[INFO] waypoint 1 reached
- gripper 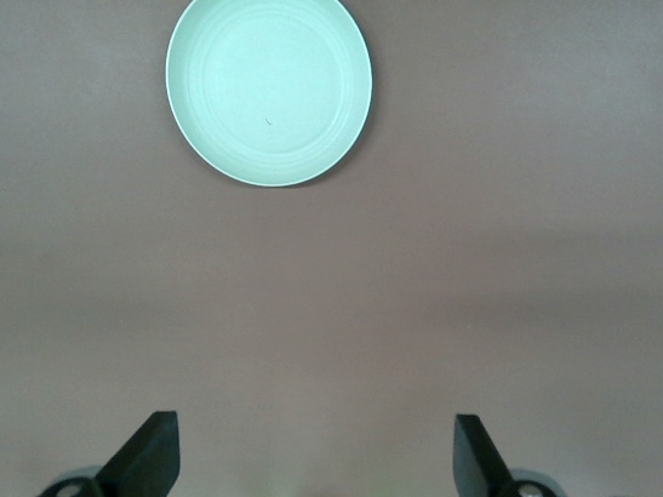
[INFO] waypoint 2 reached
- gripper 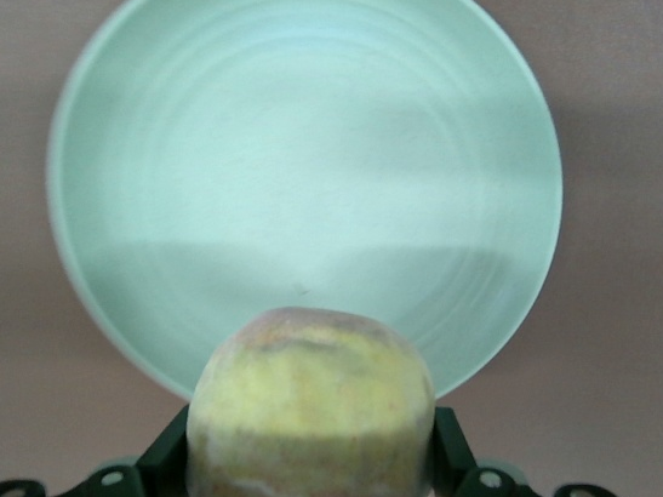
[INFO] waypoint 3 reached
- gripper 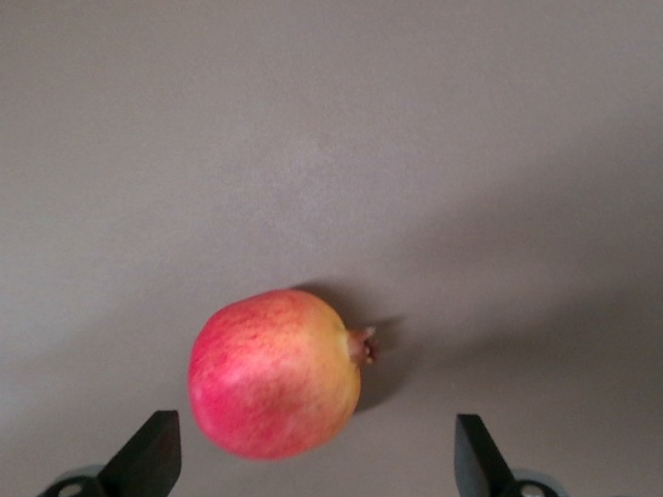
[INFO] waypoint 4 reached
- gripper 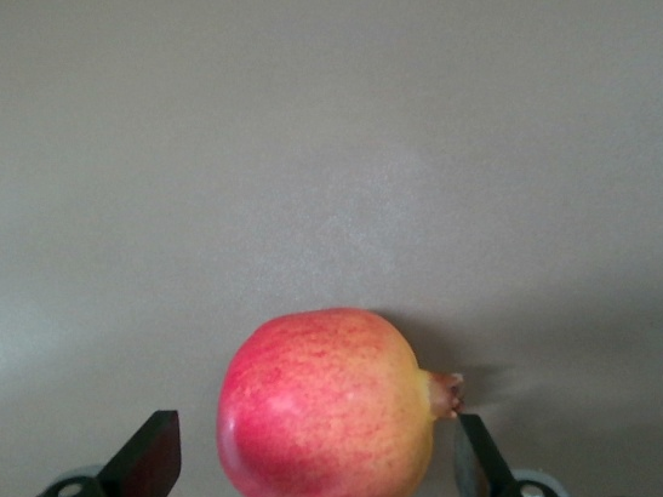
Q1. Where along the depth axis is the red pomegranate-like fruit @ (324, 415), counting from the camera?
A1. The distance between the lens and the red pomegranate-like fruit @ (324, 415) is 13.5 cm.

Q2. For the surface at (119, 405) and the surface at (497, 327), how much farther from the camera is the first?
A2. Subtracting the depth of the surface at (497, 327) from that of the surface at (119, 405) gives 4.8 cm.

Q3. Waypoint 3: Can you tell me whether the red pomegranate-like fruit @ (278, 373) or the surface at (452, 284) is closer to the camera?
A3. Looking at the red pomegranate-like fruit @ (278, 373) and the surface at (452, 284), the camera sits closer to the red pomegranate-like fruit @ (278, 373).

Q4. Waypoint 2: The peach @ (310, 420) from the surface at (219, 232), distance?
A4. Measured point to point, the peach @ (310, 420) and the surface at (219, 232) are 13.8 cm apart.

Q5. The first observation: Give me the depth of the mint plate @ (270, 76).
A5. The camera is separated from the mint plate @ (270, 76) by 53.9 cm.

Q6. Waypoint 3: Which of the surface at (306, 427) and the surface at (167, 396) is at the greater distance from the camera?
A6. Measured from the camera, the farther of the surface at (306, 427) and the surface at (167, 396) is the surface at (167, 396).

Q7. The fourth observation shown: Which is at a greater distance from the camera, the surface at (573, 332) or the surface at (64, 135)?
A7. Of the surface at (573, 332) and the surface at (64, 135), the one farther from the camera is the surface at (64, 135).

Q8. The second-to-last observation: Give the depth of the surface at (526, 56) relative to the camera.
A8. The distance from the camera to the surface at (526, 56) is 21.3 cm.

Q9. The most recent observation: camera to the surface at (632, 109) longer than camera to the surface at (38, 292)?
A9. no

